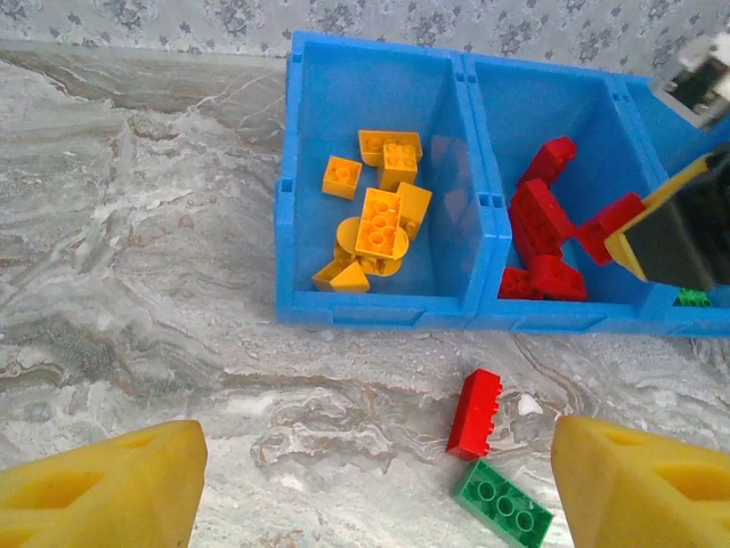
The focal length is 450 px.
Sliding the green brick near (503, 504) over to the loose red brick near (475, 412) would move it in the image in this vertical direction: up.
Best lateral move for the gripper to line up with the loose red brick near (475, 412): right.
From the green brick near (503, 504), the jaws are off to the left as seen in the photo.
